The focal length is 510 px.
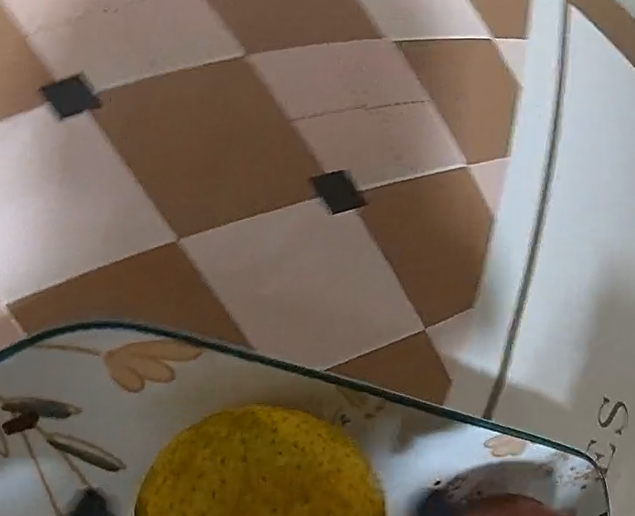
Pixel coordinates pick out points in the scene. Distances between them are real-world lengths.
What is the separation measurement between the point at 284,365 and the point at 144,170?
65 millimetres

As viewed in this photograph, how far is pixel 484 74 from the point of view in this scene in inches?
7.07

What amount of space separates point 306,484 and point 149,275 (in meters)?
0.073

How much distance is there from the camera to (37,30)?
12.0 centimetres

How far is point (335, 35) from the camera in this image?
0.156 metres

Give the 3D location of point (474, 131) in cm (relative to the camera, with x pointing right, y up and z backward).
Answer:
(5.7, 4.7, -17.6)

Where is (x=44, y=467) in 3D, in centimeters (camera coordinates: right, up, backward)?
(-7.0, -5.2, -10.8)

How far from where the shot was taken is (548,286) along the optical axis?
0.620 feet

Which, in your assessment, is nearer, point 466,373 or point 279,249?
point 279,249

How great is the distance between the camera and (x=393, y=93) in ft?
0.534

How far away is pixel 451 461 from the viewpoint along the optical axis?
0.484 feet

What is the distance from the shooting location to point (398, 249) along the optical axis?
6.34 inches

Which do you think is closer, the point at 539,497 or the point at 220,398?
the point at 220,398

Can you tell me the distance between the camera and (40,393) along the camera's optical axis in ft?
0.334

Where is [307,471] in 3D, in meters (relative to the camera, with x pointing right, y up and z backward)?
(-0.001, -0.039, -0.088)

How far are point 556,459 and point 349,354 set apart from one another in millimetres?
86

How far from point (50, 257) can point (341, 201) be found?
0.279 feet

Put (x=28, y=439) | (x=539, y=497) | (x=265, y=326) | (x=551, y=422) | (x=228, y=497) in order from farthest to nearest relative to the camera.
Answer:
(x=551, y=422), (x=539, y=497), (x=265, y=326), (x=28, y=439), (x=228, y=497)

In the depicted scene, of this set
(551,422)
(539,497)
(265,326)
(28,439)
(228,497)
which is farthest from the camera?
(551,422)

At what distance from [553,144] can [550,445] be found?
0.390 ft

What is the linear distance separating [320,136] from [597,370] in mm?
160

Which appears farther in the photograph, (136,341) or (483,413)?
(483,413)

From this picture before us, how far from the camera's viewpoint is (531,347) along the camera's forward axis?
18.5 centimetres
